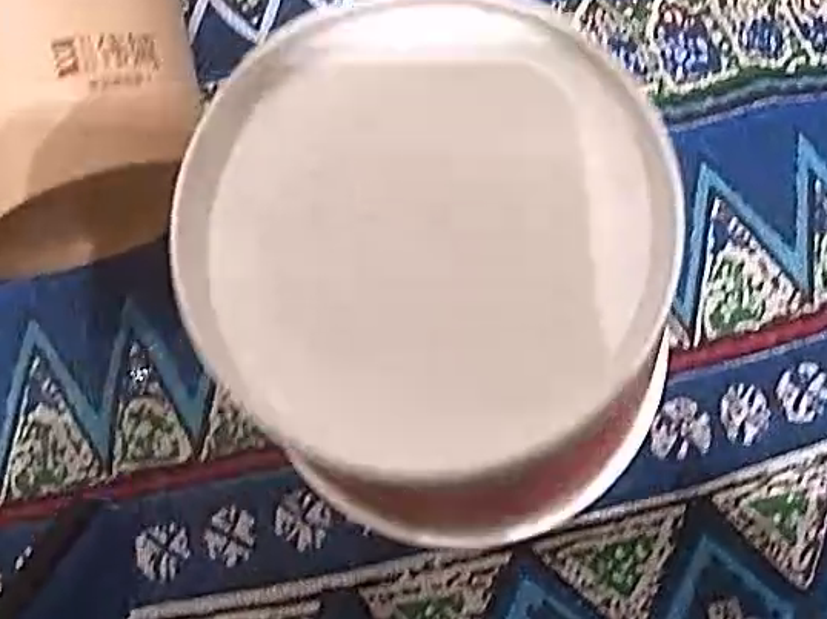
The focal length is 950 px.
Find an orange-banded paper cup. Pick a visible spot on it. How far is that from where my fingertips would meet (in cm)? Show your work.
Where the fingertips would meet: pixel (496, 492), depth ≈ 13.1 cm
Orange-banded paper cup: pixel (426, 258), depth ≈ 9.4 cm
Forward = object depth - fingertip depth = 9.4 - 13.1 = -3.7 cm
Right of the fingertips ≈ -0.7 cm
Down from the fingertips ≈ -3.3 cm
Straight-line distance = √(forward² + right² + down²) = √((-3.7)² + (-0.7)² + (-3.3)²) = 5.0 cm
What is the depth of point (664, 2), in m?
0.21
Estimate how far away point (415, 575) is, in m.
0.17
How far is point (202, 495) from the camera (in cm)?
17.3
